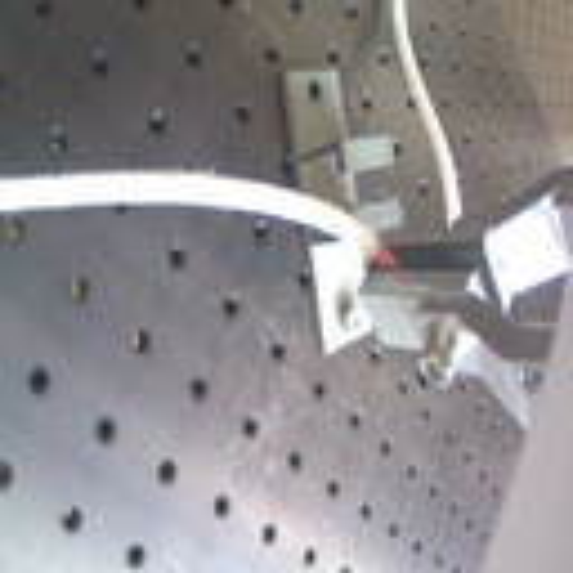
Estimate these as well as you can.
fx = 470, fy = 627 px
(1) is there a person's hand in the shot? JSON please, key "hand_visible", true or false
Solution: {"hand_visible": false}
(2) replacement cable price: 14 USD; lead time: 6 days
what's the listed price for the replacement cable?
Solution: The replacement cable is listed at 14 USD.
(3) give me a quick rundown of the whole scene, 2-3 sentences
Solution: A metal surface with a regular grid of holes fills most of the view. A thick white cable comes in from the left and ends in a reddish tip near some metal brackets and pale blocks, and another thin white cable hangs at the upper right. A plain pale surface cuts across the lower right corner.
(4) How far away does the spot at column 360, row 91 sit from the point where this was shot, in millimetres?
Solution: 208 millimetres
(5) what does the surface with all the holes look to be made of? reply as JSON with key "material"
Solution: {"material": "metal"}
